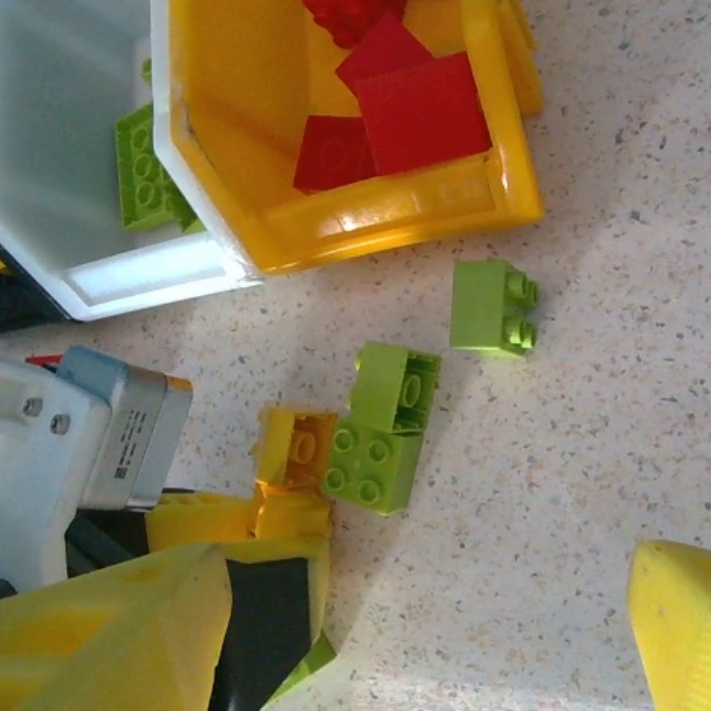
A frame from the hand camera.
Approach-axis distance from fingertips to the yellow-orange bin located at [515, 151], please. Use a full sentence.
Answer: Looking down the gripper's axis, the fingertips are behind the yellow-orange bin by 13.0 centimetres.
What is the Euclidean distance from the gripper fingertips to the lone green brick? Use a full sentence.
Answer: Right now, the lone green brick is 12.6 centimetres from the gripper tips.
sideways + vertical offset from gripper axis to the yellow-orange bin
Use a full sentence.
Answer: The alignment correction needed for the yellow-orange bin in the gripper frame is 2.9 centimetres to the right and 4.6 centimetres up.
